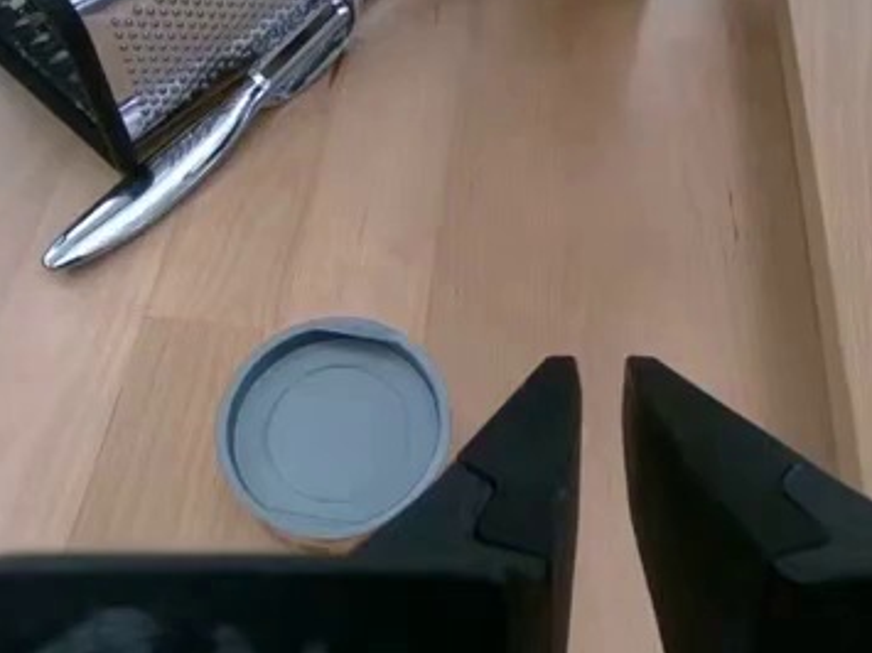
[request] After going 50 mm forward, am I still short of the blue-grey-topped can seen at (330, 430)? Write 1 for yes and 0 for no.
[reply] 1
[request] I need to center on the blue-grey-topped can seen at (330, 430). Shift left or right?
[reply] That's left.
